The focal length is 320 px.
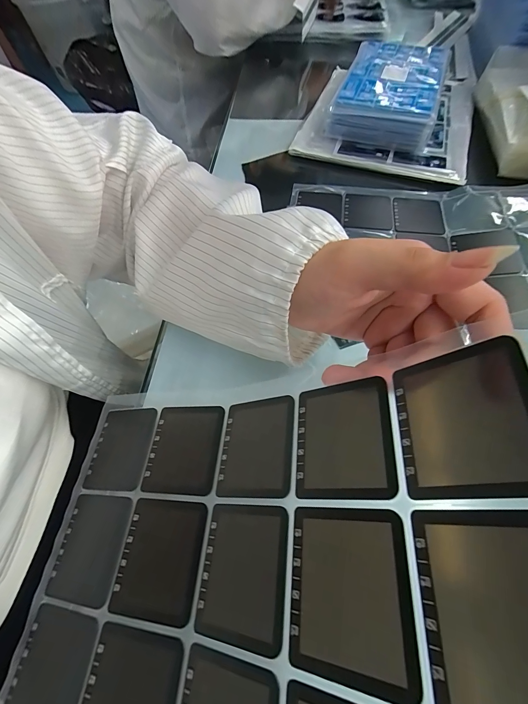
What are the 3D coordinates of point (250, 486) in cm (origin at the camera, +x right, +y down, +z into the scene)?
(-0.7, 7.4, 17.3)

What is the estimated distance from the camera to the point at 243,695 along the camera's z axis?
0.416 ft

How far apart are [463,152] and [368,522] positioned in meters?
0.43

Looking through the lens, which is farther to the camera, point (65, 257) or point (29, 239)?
point (65, 257)

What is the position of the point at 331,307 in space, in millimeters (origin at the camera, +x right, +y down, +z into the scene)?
(36, -23, 168)

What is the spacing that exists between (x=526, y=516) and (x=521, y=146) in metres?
0.40

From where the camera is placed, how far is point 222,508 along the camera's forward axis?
0.572ft

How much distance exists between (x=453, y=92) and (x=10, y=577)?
0.73m

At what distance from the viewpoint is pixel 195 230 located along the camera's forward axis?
0.759ft

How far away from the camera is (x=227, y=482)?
0.597 ft

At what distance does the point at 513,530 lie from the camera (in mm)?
96

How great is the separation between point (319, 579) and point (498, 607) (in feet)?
0.21

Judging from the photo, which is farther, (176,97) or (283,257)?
(176,97)

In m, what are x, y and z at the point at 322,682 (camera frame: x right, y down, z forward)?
(0.021, 0.119, 0.114)

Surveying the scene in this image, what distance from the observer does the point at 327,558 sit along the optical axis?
0.13 m

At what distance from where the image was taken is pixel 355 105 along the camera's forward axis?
0.35 metres

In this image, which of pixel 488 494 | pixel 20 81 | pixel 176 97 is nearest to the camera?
pixel 488 494

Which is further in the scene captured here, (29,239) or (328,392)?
(29,239)

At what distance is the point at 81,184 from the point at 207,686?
305mm

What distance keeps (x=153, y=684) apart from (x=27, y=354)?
200 millimetres

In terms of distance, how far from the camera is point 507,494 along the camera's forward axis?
3.94 inches

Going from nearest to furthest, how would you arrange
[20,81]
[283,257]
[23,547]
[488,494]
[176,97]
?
1. [488,494]
2. [283,257]
3. [20,81]
4. [23,547]
5. [176,97]

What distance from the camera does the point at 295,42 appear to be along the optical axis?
55.8cm
